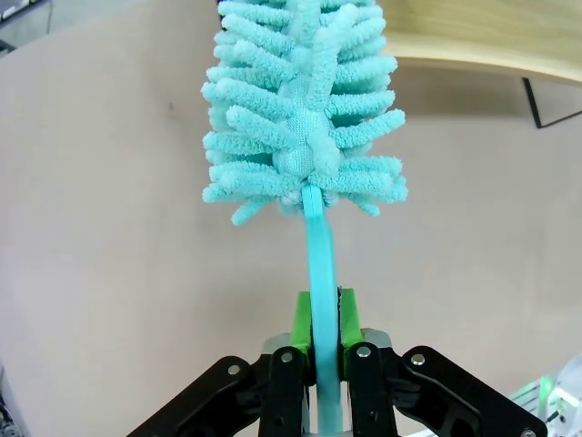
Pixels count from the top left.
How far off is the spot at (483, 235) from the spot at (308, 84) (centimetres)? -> 34.5
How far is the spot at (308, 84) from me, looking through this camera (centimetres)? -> 9.7
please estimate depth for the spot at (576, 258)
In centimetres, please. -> 36.6
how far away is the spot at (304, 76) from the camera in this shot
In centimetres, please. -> 9.7
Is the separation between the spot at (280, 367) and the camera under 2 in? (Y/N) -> N
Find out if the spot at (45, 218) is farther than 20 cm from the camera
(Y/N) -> Y
